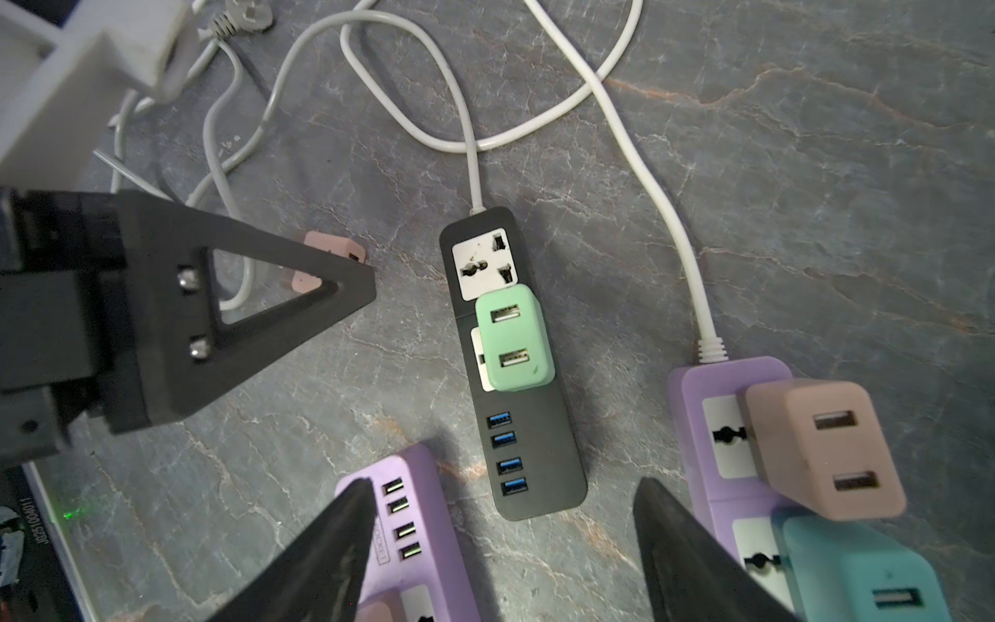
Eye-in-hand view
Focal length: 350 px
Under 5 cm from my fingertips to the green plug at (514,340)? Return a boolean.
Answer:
false
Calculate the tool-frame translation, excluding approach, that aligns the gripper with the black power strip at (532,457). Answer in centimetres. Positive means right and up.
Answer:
[2, -6]
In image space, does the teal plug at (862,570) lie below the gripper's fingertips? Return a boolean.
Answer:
true
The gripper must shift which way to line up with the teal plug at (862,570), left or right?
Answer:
right
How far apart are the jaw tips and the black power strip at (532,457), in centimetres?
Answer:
9
